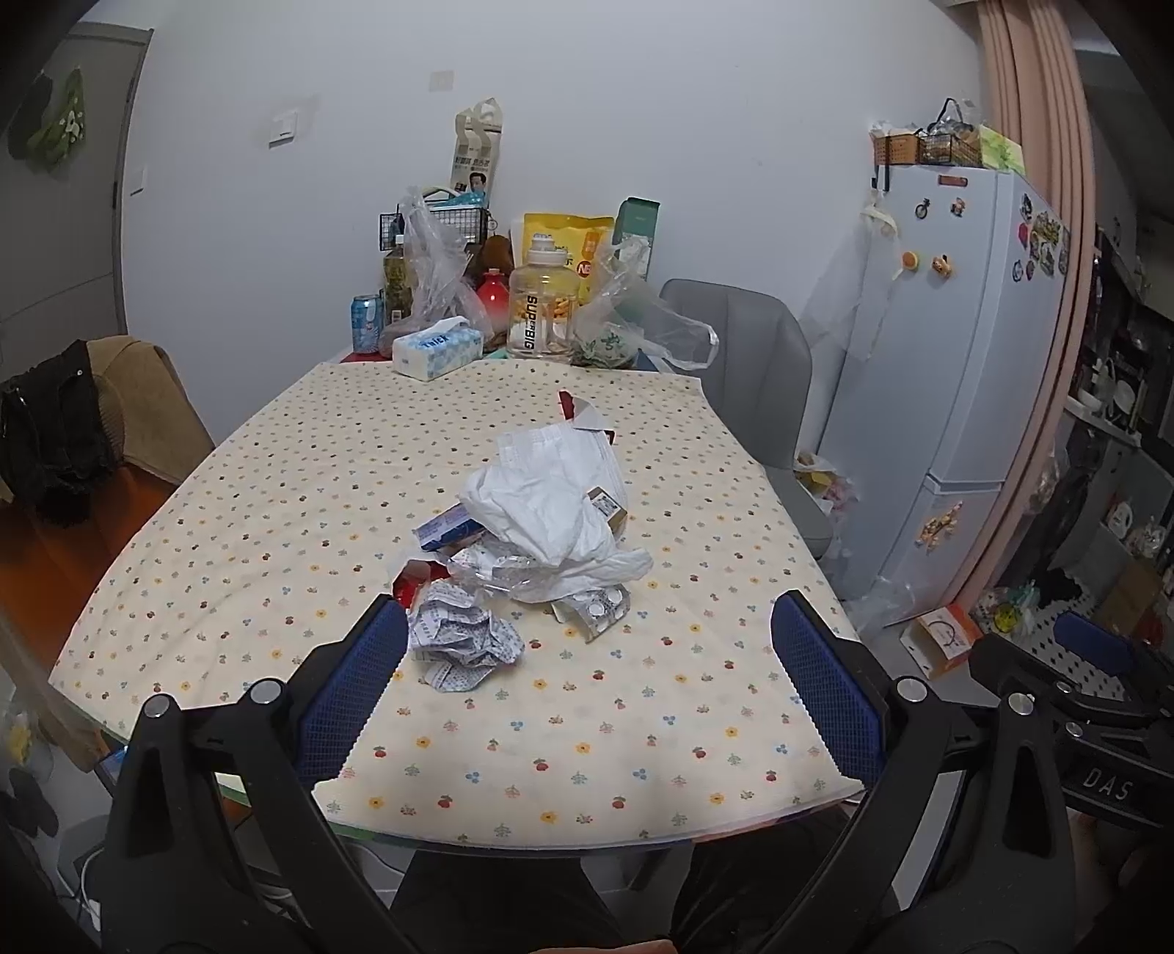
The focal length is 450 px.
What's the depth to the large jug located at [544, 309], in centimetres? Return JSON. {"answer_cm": 70.7}
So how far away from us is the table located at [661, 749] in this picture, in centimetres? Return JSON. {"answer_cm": 22.0}
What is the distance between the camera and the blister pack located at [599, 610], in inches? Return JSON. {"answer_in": 11.3}
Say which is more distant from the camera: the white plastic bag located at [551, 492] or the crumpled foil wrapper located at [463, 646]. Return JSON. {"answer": "white plastic bag"}
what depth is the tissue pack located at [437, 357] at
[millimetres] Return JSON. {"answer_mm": 669}
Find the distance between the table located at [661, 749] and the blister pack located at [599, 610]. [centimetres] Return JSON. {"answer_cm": 10.1}
